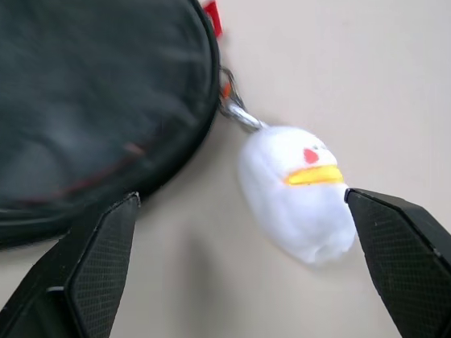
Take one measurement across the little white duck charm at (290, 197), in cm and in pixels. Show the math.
True span ≈ 4.8 cm
Opposite edges: (255, 215), (340, 172)
Apparent span = √((340 − 255)² + (215 − 172)²) = 95 px
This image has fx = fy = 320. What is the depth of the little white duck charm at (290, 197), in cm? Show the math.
Depth = focal length × true span / apparent span = 320 × 4.8 / 95 = 16.2 cm
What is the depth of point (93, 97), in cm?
15.5
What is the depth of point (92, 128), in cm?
14.8
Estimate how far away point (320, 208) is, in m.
0.150
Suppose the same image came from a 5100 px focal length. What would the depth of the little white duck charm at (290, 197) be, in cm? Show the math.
Depth = focal length × true span / apparent span = 5100 × 4.8 / 95 = 257.7 cm
